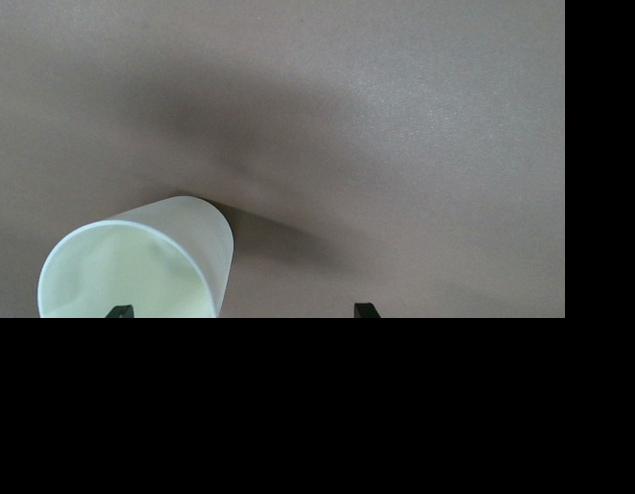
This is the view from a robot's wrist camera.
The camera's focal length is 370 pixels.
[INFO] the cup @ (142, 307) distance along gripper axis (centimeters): 2.9
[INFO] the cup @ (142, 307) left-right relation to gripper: left
